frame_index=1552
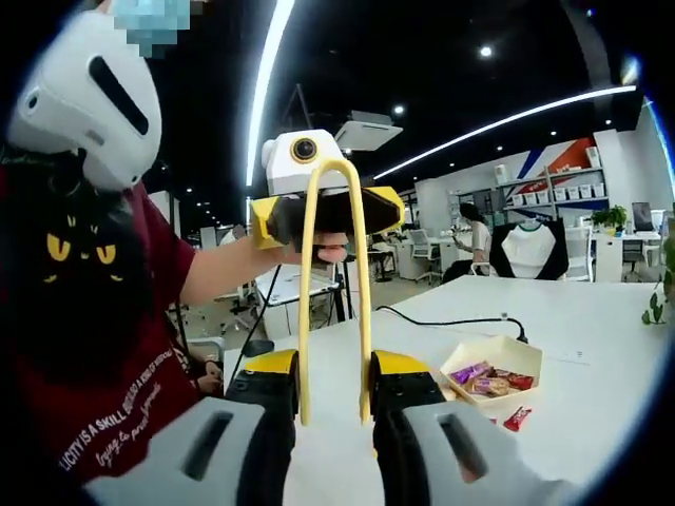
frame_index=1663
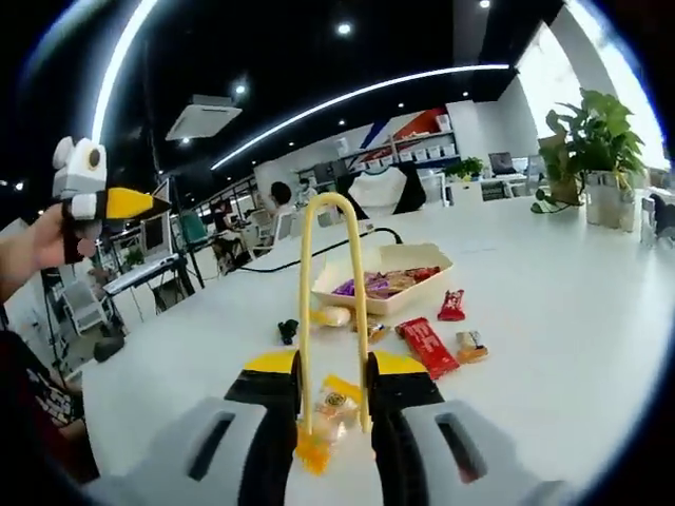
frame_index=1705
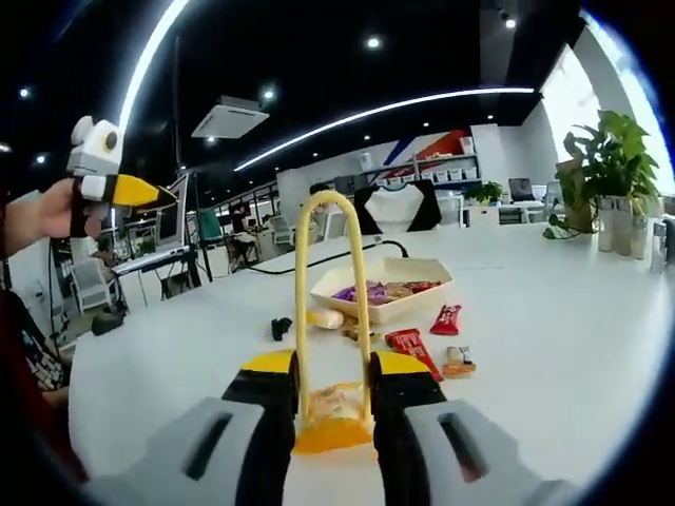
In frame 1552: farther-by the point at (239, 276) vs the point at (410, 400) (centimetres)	25.4
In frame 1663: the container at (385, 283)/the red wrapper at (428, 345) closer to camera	red wrapper
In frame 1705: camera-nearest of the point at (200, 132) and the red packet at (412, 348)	red packet at (412, 348)
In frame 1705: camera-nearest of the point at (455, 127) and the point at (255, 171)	point at (455, 127)
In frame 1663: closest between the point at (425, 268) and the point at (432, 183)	point at (425, 268)
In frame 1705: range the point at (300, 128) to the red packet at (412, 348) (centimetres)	469.0
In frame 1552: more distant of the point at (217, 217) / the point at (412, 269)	point at (217, 217)
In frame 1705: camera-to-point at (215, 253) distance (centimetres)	186.4
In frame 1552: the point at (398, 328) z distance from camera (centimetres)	62.1
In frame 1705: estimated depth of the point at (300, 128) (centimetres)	399.7
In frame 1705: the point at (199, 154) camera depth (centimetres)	377.7
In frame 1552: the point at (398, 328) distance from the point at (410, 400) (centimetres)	61.0
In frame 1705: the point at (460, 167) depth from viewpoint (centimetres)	396.5
